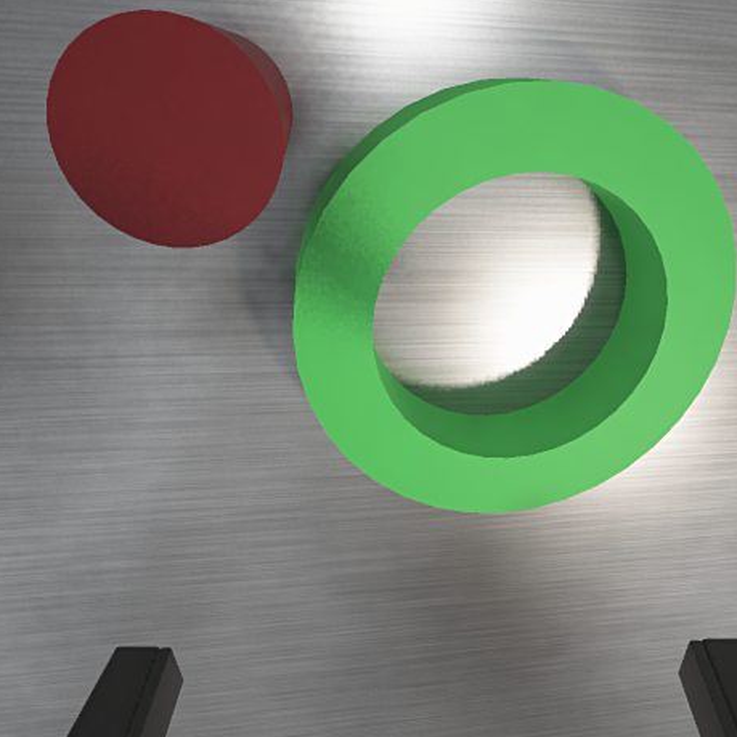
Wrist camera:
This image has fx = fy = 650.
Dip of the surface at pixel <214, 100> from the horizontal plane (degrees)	0
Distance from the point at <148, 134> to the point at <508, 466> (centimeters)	12
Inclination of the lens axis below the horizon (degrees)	64
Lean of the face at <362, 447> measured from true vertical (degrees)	90
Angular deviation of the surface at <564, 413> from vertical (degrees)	0
